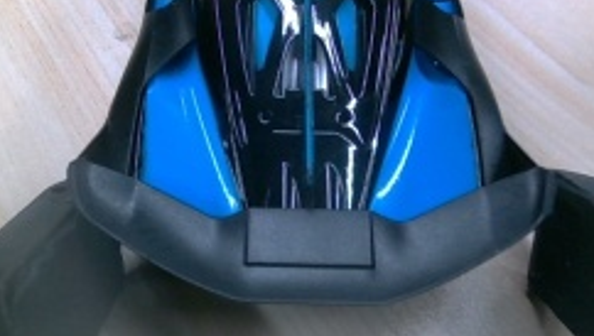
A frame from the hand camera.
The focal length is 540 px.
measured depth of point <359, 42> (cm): 8.1
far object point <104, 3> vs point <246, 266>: point <104, 3>
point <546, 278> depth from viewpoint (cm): 9.8
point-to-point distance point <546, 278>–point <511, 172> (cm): 3.7
